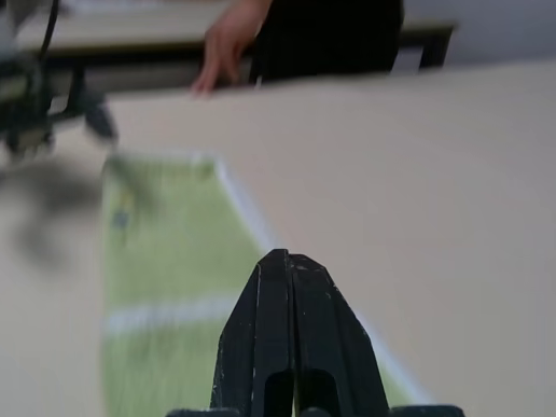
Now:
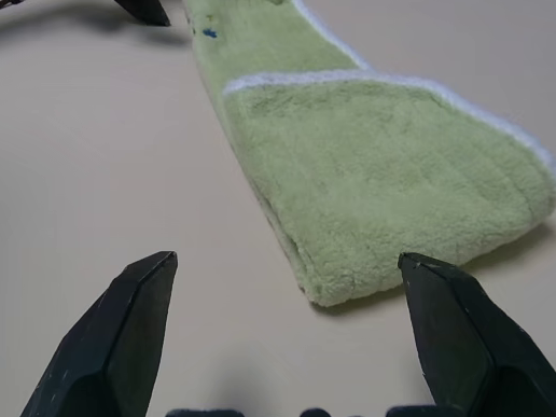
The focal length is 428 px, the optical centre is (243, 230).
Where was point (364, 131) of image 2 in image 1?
hidden
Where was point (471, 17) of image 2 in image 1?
[401, 196]
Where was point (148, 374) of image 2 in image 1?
on the gripper
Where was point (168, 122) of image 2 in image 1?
[44, 345]
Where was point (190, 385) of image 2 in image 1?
out of view
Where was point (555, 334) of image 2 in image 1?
out of view
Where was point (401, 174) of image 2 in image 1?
out of view
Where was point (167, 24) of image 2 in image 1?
[82, 200]
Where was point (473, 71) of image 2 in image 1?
[402, 269]
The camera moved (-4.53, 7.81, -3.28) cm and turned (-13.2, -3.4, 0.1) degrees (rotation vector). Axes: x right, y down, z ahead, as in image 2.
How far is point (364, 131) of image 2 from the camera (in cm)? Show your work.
Same point in image 1: hidden, so can't triangulate
Estimated depth ~ 23.0 cm
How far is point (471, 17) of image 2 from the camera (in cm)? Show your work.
Same point in image 1: (401, 196)
Lens distortion: small
Without the rotation = (401, 196) rotated by (13.2, 3.4, -0.1) degrees = (439, 91)
Disparity in y = 91 - 17 = 74 px
Pixels from centre = 91 - 230 = -139 px
Depth = (focal length * move down - pixels from centre * move ahead) / disparity = (428 * 7.81 - (-139) * (-3.28)) / 74 = (3342.68 - 455.92) / 74 = 2886.76 / 74 = 39.0 cm
